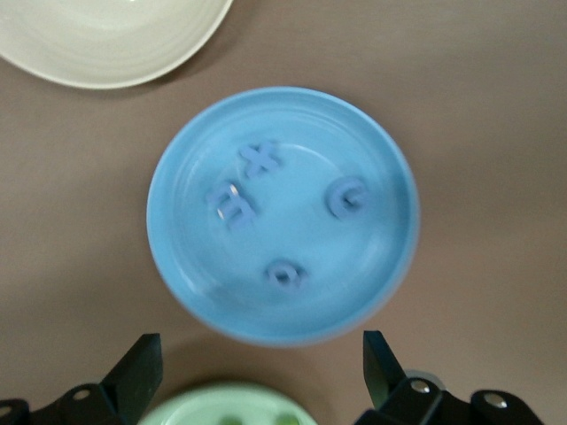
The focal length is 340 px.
Operator: Give the depth of pixel (x=157, y=314) relative to the camera.
Robot: 30.5 cm.
Operator: I'd like the distance from the camera to the blue plate at (x=390, y=266).
Robot: Around 27.1 cm.
Operator: Estimate the camera's range to pixel (x=120, y=225).
Robot: 28.0 cm, roughly.
Operator: Tell me the distance from the viewpoint to pixel (x=452, y=201).
Robot: Roughly 28.1 cm.
Operator: which is deeper pixel (x=151, y=256) or pixel (x=315, y=56)
Robot: I'd go with pixel (x=151, y=256).
Operator: Pick the farther one: pixel (x=201, y=190) or pixel (x=159, y=402).
Robot: Pixel (x=159, y=402) is the farther one.
